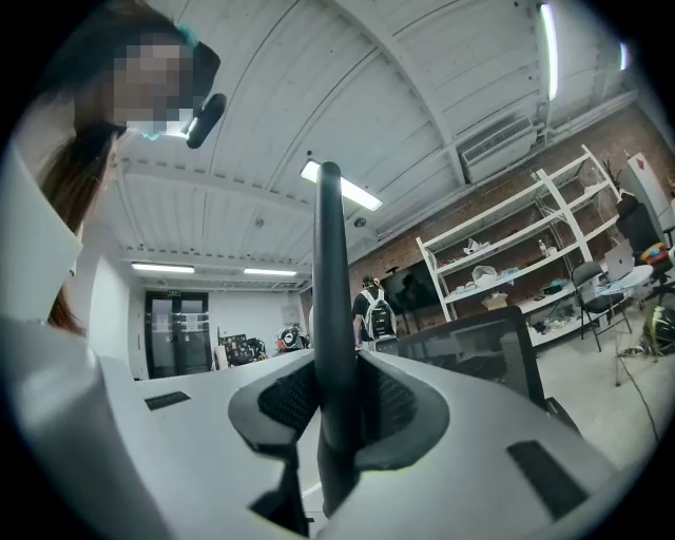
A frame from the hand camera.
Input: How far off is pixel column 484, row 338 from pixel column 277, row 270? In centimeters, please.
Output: 391.7
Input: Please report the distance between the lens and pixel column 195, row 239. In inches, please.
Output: 90.6
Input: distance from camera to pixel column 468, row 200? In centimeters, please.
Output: 226.1
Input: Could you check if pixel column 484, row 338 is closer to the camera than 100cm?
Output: yes
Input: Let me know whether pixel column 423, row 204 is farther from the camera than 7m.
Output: no
